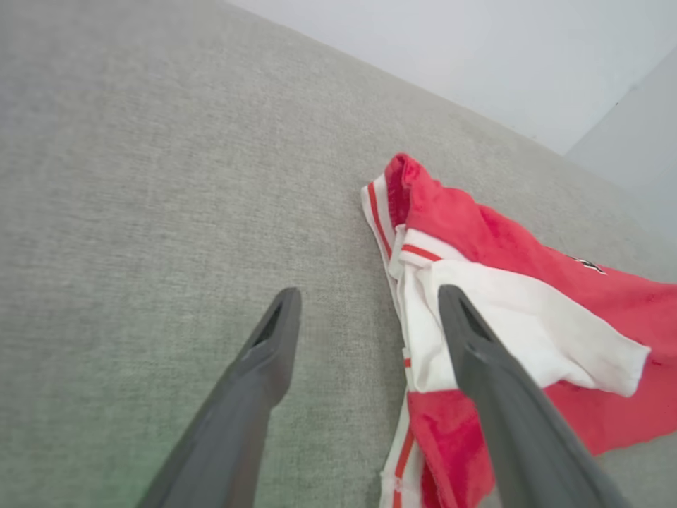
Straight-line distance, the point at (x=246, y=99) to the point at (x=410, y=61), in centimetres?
41.8 cm
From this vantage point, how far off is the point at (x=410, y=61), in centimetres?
53.6 cm
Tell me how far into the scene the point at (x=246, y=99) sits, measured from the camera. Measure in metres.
0.222 m
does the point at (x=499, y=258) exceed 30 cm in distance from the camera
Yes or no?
no
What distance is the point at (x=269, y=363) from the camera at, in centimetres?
7.9 cm
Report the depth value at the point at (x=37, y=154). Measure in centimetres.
15.1 cm
